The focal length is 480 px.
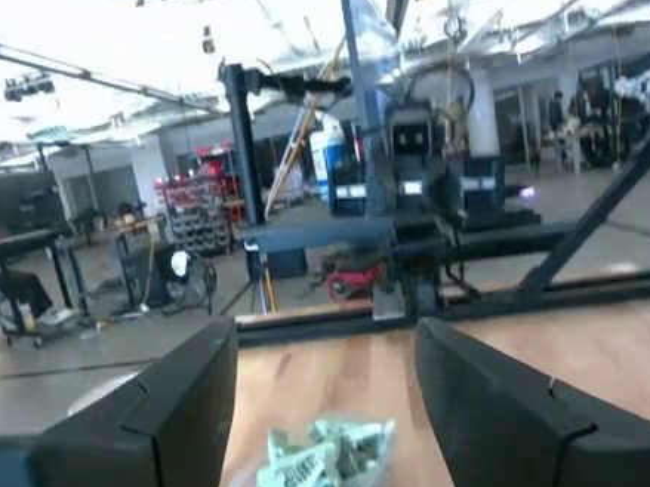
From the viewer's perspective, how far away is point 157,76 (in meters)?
4.079

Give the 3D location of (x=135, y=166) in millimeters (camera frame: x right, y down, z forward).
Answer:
(-1674, -680, 4108)

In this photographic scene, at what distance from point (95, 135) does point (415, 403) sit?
4361mm

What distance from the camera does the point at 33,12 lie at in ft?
10.943

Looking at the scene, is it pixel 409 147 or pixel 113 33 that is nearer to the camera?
pixel 409 147

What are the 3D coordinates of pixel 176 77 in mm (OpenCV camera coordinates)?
(-1305, -1456, 4134)

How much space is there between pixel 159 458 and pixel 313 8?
4.289 m

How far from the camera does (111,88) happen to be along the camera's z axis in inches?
159.99

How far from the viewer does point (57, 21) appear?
11.327 ft

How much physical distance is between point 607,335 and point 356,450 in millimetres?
369

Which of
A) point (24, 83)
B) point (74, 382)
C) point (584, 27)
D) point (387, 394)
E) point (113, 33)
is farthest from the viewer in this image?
point (24, 83)

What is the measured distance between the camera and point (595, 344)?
551mm

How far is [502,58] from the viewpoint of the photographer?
3.497m

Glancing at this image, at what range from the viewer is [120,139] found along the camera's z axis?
409.2 centimetres

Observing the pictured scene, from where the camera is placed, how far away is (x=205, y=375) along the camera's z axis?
0.076 m

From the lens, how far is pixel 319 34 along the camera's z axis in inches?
160.15

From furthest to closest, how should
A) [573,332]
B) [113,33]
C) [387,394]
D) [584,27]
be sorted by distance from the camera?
1. [113,33]
2. [584,27]
3. [573,332]
4. [387,394]

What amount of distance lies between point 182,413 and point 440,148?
1.724 feet

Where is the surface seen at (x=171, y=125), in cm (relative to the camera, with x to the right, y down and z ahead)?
(-136.6, -104.7, 415.4)

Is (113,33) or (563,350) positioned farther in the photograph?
(113,33)

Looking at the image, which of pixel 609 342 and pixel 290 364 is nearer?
pixel 609 342

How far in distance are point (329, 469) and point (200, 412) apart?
29.1 cm

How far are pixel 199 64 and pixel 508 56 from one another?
2445 millimetres
